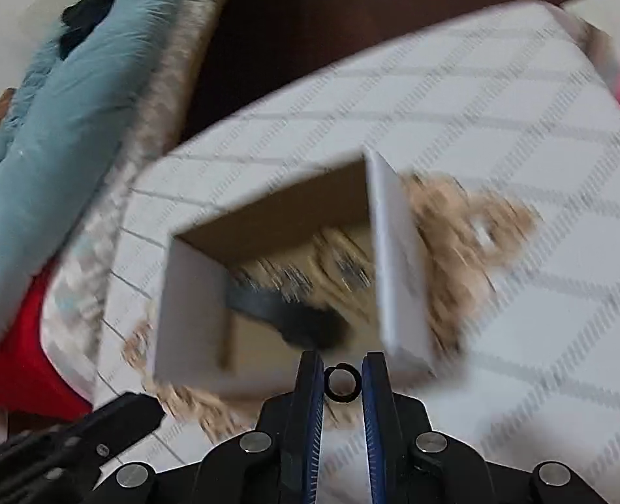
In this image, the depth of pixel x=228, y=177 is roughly 41 cm.
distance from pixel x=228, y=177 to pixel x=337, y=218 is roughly 17 cm
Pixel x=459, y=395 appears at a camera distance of 21 cm.
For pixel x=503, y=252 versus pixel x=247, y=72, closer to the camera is pixel x=503, y=252.
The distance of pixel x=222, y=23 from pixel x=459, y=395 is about 212 cm.
